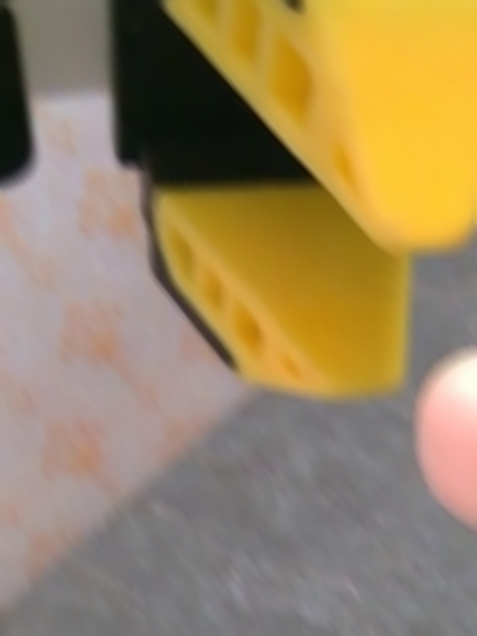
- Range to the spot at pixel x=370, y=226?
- 12.3 cm.
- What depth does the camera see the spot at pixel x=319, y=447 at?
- 54.4 cm.
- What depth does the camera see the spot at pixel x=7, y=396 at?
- 64.2 cm.
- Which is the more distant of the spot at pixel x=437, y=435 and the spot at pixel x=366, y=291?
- The spot at pixel x=366, y=291.
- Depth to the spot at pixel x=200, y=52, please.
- 18.4 cm.
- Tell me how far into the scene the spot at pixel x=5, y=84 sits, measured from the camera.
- 17.8 cm.
